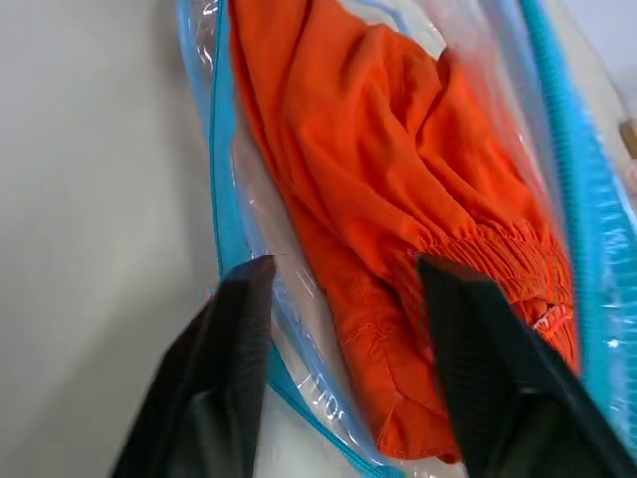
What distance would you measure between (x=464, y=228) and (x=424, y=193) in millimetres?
16

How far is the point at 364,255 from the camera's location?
0.113 m

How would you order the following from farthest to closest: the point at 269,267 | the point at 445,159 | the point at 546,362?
the point at 445,159 > the point at 269,267 > the point at 546,362

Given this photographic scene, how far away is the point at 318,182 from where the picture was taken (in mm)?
116

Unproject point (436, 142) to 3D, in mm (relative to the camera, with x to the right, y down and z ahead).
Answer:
(44, -34, 140)

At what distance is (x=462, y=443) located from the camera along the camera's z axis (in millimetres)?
76

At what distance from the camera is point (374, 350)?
108 mm

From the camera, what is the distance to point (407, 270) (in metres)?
0.108

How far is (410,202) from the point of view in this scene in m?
0.117

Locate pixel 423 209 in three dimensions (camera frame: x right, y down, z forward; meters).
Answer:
(0.033, -0.009, 0.118)

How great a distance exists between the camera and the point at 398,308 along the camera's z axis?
112mm

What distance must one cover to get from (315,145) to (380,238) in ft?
0.112

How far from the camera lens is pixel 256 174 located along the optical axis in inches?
5.07

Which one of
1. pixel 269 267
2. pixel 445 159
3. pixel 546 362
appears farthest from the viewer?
pixel 445 159

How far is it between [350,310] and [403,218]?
30 millimetres

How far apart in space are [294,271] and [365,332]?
0.030 metres

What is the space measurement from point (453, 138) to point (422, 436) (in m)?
0.096

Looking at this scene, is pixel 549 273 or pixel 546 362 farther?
pixel 549 273

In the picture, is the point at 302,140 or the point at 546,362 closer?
the point at 546,362

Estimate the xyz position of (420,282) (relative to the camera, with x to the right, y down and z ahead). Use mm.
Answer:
(27, 11, 100)

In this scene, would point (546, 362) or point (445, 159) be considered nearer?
point (546, 362)

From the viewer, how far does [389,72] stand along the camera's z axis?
0.141 m

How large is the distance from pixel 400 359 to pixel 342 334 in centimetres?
1.7
